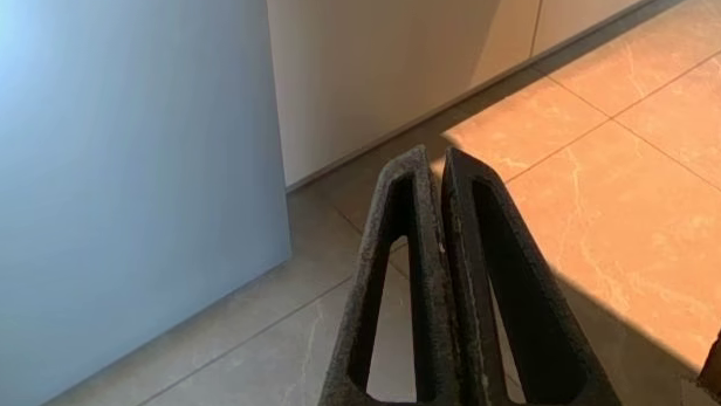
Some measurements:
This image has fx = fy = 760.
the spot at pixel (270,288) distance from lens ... 1.24 metres
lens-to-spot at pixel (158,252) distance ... 1.04 metres
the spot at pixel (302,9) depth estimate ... 1.05 metres
